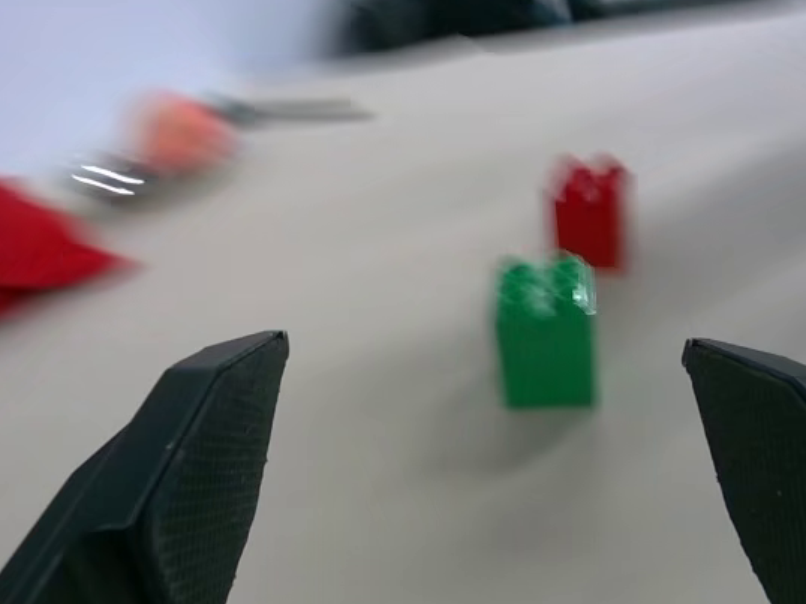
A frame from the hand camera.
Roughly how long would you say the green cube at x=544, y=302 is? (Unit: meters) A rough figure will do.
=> 0.05
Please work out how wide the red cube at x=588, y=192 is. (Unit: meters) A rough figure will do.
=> 0.03
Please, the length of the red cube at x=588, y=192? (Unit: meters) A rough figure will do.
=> 0.04
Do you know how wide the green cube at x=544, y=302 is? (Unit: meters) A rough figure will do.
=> 0.03
